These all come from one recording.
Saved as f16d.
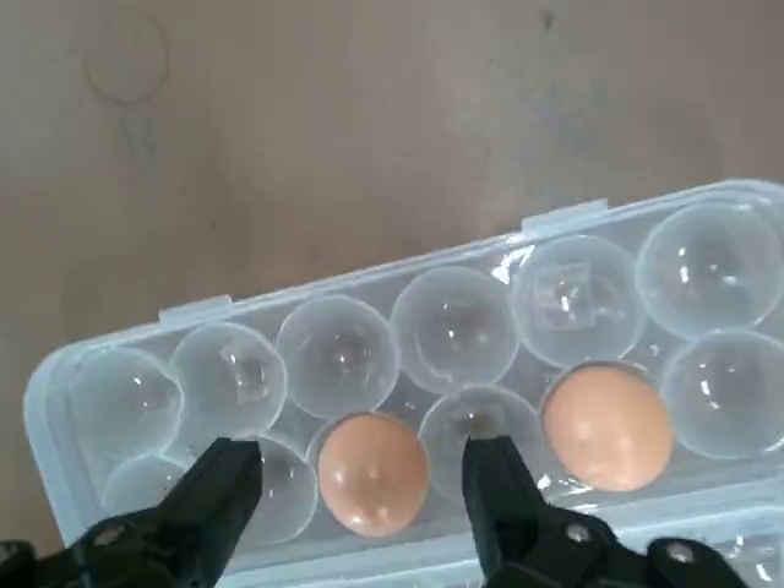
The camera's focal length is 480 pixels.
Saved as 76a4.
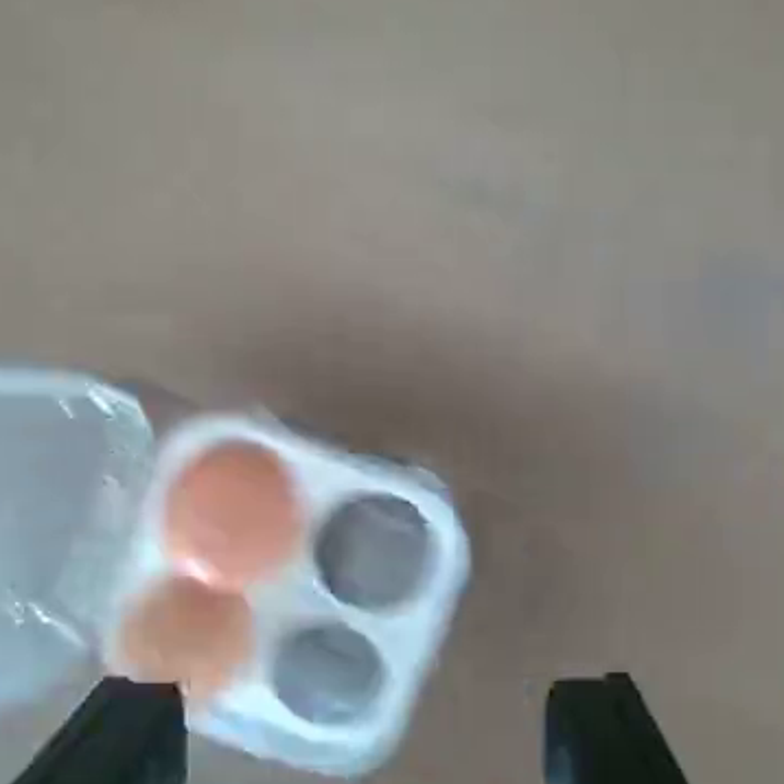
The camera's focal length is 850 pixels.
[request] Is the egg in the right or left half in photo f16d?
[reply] Right
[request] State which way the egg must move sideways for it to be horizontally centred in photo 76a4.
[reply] Right
